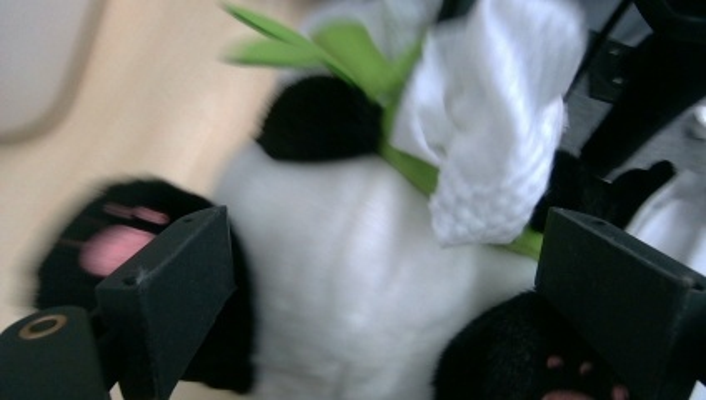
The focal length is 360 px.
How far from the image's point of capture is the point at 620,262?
63mm

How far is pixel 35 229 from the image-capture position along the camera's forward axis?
191mm

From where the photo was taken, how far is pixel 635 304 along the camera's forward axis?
0.061 m

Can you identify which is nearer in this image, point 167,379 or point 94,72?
point 167,379

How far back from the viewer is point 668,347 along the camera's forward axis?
0.192ft

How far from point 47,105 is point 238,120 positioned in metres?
0.104

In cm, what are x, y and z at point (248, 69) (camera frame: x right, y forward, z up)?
(-7.3, 25.2, 9.2)

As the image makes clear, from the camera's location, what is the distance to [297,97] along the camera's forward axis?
0.114m

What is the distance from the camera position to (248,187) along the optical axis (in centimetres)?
11.0

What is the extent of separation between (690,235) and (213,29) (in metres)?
0.397

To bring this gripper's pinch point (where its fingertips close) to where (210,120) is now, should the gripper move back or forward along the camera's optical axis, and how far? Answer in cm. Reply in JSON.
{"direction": "forward", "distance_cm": 11.8}

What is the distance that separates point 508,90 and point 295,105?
63mm

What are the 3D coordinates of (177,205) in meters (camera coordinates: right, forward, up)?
(-0.047, 0.096, -0.001)

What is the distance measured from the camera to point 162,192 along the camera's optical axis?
3.75 inches

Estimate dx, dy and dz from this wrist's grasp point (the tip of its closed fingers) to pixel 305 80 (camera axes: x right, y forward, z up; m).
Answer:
(-0.025, 0.002, 0.046)

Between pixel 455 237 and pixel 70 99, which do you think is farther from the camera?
pixel 70 99

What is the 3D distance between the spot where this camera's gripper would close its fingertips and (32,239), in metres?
0.194

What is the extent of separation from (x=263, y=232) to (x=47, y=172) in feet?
0.587

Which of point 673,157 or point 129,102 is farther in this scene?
point 673,157

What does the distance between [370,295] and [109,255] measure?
0.218 feet

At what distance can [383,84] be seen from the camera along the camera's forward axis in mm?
113

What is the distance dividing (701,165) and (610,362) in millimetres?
1522

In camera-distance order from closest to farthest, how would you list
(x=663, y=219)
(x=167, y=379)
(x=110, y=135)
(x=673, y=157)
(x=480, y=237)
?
(x=167, y=379), (x=480, y=237), (x=110, y=135), (x=663, y=219), (x=673, y=157)

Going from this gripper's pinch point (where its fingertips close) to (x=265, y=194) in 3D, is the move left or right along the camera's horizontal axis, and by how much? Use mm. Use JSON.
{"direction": "left", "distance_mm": 37}

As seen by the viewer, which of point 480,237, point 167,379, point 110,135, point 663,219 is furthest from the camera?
point 663,219

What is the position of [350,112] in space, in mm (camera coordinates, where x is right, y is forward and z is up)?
(-1, 114, 28)

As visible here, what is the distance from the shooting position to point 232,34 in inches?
10.36
